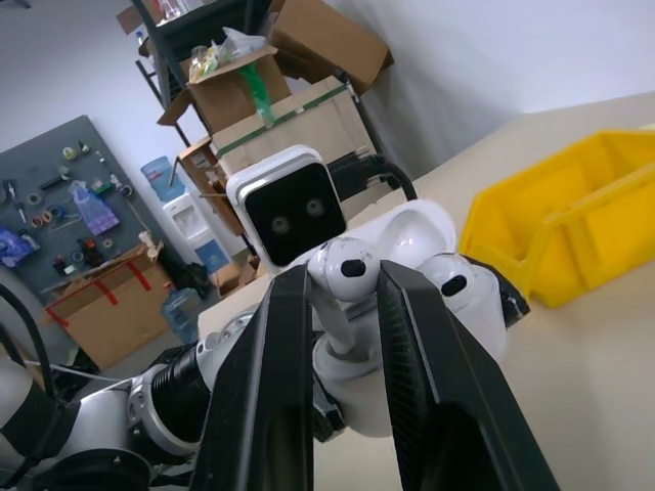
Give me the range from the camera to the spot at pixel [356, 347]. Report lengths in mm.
roughly 107 millimetres
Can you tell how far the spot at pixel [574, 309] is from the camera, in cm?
roughly 29.8 centimetres
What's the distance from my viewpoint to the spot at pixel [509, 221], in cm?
roughly 41.7 centimetres
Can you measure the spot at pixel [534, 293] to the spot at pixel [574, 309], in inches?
roughly 1.3 inches
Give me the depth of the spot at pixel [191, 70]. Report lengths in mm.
roughly 1150 millimetres
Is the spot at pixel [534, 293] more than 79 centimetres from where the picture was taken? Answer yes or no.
no
